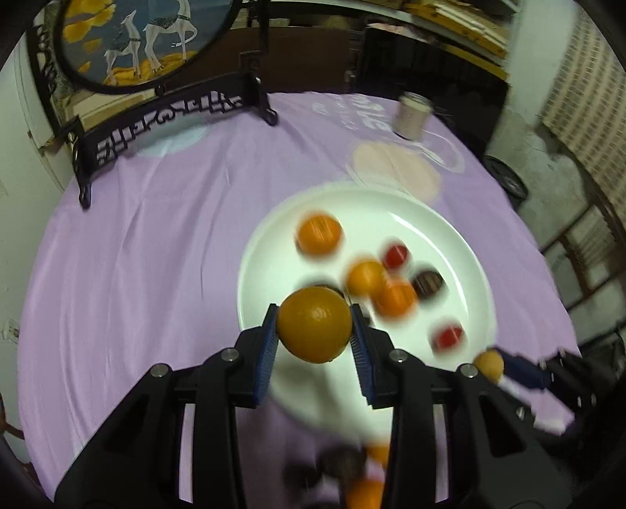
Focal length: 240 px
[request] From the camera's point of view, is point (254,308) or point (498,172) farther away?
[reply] point (498,172)
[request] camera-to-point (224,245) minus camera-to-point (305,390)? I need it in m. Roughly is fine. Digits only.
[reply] 0.08
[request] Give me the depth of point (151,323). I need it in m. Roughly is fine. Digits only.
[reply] 0.19
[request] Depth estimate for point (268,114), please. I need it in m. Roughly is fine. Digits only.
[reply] 0.39
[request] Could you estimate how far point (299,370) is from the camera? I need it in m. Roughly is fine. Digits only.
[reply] 0.18
